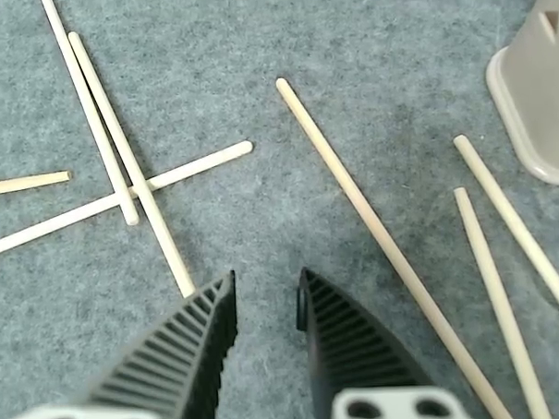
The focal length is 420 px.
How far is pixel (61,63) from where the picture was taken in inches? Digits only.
9
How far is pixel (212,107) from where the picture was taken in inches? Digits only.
8
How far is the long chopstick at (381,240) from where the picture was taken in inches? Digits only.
7
